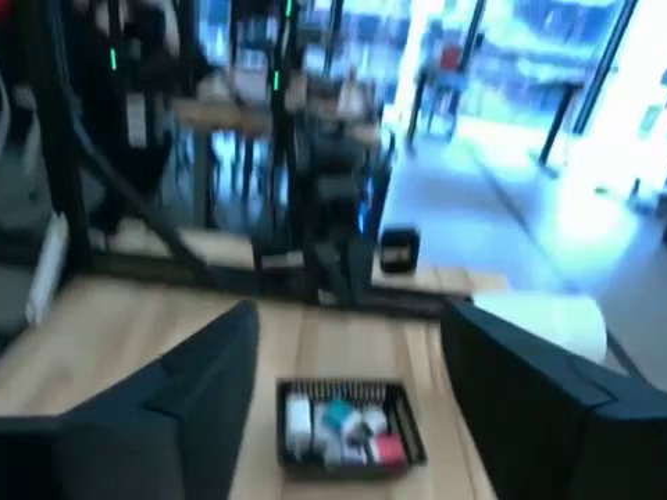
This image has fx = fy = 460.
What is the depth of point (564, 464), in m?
0.063
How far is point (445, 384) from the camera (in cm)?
63.0
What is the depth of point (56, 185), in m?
0.653
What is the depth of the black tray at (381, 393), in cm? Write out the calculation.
Physical size ≈ 15.6 cm
Edge pixels: (277, 429), (417, 429)
Size in the image = 417 − 277 = 140 px
Distance from the camera = focal length × physical size ÷ size in the image = 460 × 15.6 ÷ 140 = 51.3 cm
